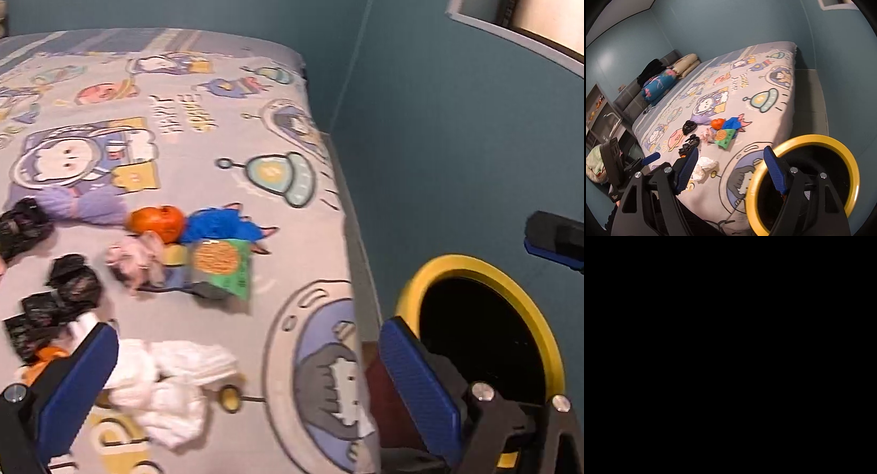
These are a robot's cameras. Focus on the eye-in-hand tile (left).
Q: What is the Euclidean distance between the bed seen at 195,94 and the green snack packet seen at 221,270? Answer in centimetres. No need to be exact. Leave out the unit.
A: 56
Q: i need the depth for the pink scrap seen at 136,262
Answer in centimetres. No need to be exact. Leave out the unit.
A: 29
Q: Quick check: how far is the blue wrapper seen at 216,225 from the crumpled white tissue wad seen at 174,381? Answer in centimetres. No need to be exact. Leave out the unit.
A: 20
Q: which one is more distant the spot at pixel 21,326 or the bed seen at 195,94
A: bed seen at 195,94
